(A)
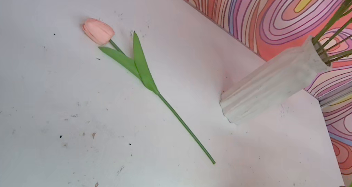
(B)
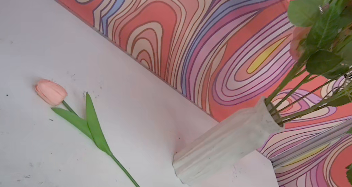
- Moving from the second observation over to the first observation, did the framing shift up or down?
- Down
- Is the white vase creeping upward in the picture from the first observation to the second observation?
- No
